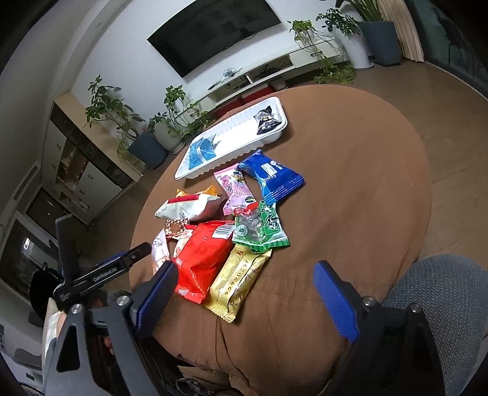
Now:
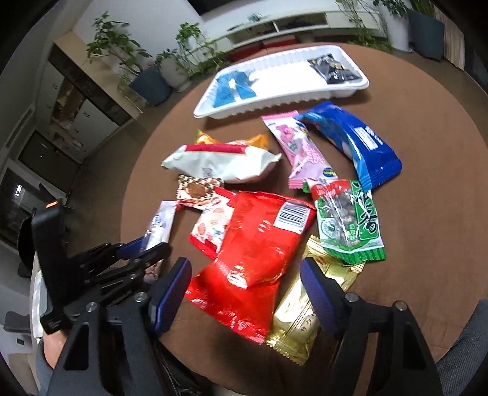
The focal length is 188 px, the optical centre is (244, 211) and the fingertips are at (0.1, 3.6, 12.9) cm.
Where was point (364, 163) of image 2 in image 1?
[266, 186]
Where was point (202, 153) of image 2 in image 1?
[177, 203]
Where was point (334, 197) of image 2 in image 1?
[250, 214]
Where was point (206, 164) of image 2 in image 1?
[180, 210]
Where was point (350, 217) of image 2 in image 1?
[260, 223]
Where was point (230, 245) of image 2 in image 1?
[187, 249]
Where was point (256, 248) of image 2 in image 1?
[200, 250]
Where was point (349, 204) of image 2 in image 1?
[258, 215]
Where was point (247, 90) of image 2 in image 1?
[210, 153]
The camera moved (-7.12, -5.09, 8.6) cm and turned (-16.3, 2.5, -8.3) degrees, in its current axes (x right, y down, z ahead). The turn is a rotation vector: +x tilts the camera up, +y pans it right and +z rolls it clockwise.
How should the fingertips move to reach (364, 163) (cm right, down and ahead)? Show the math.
In image 1: (266, 186)
Lens distortion: too large to triangulate
Estimated depth ≈ 12.7 cm
Right of the camera ≈ 9.9 cm
Down from the camera ≈ -3.9 cm
From the fingertips = (right, down, depth) − fingertips = (9.9, -3.9, 12.7) − (0.1, 3.6, 12.9) = (9.8, -7.5, -0.2) cm
Between the fingers? no
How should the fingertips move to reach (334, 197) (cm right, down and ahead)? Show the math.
In image 1: (250, 214)
Lens distortion: too large to triangulate
Estimated depth ≈ 13.2 cm
Right of the camera ≈ 6.9 cm
Down from the camera ≈ -1.0 cm
From the fingertips = (right, down, depth) − fingertips = (6.9, -1.0, 13.2) − (0.1, 3.6, 12.9) = (6.8, -4.6, 0.3) cm
Between the fingers? no
